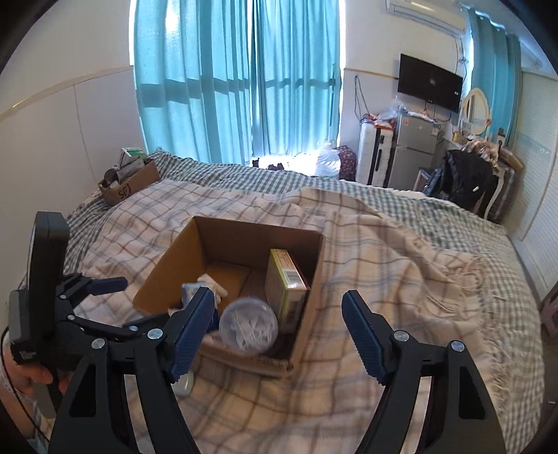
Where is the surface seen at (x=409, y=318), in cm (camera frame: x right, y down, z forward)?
(20.2, 13.1, 27.2)

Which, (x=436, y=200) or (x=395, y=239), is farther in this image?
(x=436, y=200)

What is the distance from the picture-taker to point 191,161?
0.763m

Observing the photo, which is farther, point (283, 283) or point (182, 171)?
point (182, 171)

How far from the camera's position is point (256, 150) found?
2.404m

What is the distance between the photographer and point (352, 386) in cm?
20.3

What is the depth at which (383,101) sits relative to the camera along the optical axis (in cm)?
166.2

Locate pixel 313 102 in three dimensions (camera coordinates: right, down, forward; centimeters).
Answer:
(37.4, -142.9, 200.2)

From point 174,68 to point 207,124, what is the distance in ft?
1.798

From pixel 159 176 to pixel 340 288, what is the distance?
0.735m

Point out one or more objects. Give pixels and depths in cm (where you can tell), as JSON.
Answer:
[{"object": "rectangular paper carton", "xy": [286, 279], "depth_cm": 25.1}, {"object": "clear round plastic tub", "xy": [248, 327]}]

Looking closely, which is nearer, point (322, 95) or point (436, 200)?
point (436, 200)

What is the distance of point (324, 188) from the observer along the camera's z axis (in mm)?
591

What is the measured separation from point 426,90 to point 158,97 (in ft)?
7.463

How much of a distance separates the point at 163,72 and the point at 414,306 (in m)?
1.461

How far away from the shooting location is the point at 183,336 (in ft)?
0.229

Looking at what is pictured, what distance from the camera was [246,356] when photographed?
185mm

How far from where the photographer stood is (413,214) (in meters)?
0.469
